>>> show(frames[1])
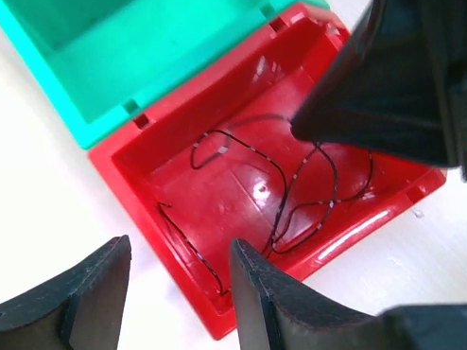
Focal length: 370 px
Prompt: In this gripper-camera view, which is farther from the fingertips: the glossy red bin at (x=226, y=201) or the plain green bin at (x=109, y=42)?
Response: the plain green bin

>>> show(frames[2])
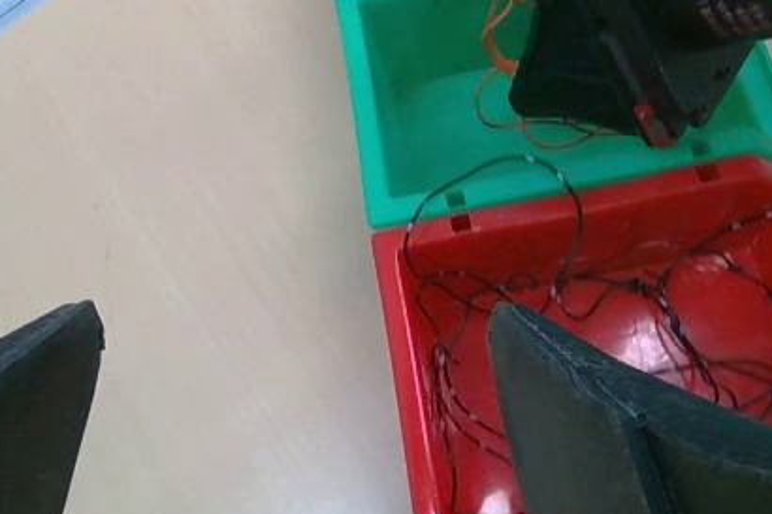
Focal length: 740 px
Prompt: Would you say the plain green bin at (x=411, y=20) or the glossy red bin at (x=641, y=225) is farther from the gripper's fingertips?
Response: the plain green bin

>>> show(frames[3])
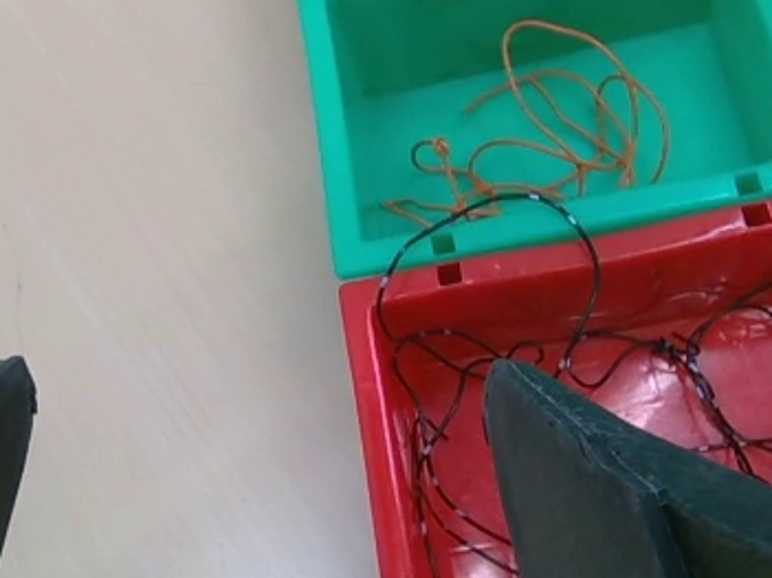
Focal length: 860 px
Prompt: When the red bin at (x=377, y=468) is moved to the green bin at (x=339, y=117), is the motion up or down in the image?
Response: up

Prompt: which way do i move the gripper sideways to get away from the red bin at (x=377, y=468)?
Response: left

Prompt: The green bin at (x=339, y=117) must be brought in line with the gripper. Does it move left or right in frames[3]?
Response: left

